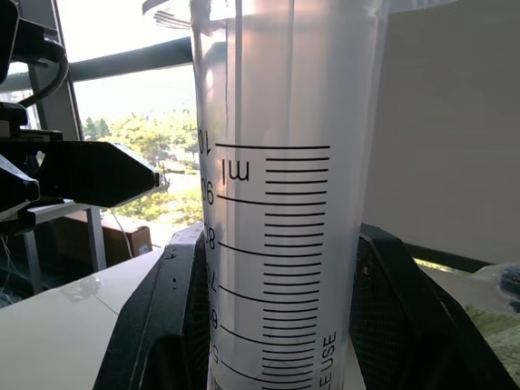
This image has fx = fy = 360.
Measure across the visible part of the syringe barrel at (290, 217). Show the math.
Actual span ≈ 3.0 cm
Endpoints: (204, 217), (360, 217)
Span in the image = 360 - 204 = 156 px
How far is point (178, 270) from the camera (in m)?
0.072
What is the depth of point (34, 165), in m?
0.170
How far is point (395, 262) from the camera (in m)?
0.070
